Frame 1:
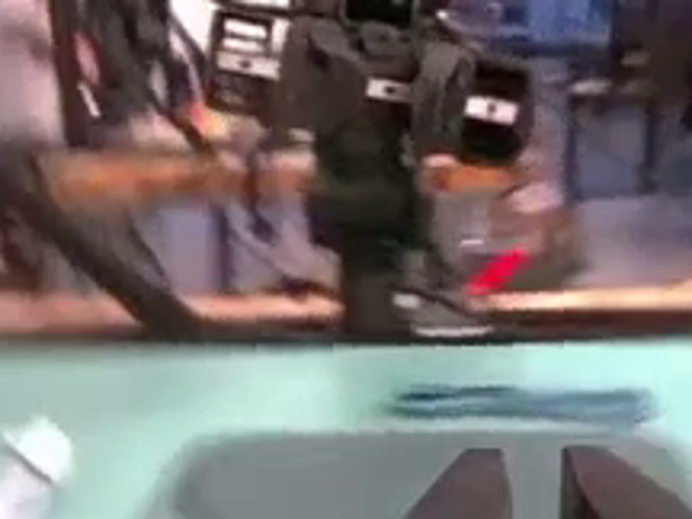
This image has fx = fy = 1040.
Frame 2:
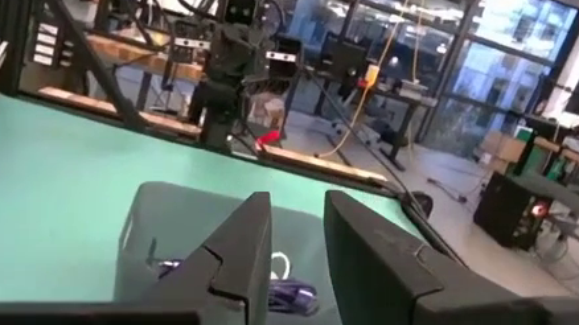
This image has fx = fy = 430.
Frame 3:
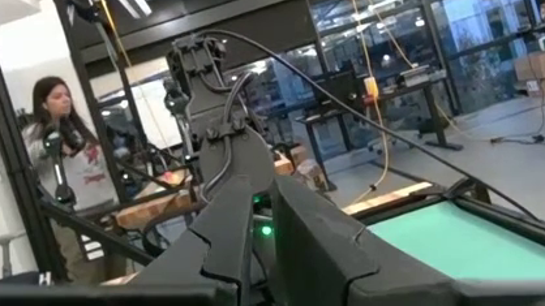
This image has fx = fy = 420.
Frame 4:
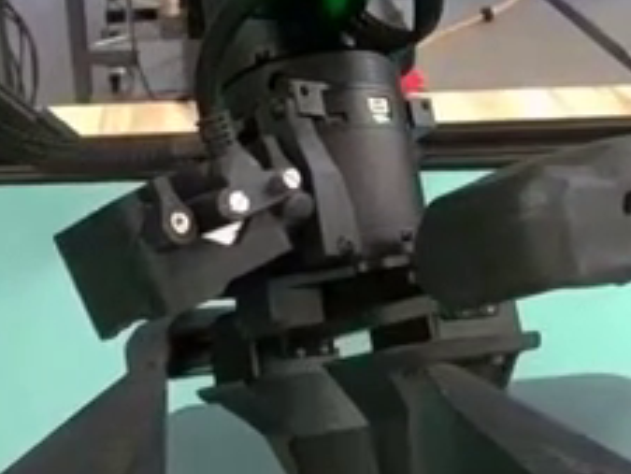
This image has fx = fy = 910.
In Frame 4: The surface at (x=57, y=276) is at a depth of five hundred forty-three millimetres.
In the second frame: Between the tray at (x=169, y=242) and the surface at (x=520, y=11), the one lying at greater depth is the surface at (x=520, y=11).
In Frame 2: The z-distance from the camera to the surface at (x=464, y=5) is four thousand five hundred fourteen millimetres.
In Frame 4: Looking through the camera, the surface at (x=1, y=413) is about four hundred thirty-eight millimetres away.
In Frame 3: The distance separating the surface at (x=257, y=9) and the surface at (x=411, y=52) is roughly one thousand seven hundred twenty-two millimetres.
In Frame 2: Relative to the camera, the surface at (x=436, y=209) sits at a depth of three thousand six hundred one millimetres.
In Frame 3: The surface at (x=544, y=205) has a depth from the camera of two thousand six hundred one millimetres.
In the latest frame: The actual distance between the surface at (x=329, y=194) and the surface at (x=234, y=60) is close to fifty-one millimetres.
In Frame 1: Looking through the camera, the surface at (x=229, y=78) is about five hundred eighty-six millimetres away.
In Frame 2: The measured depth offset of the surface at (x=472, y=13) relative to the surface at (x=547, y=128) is eight hundred thirteen millimetres.
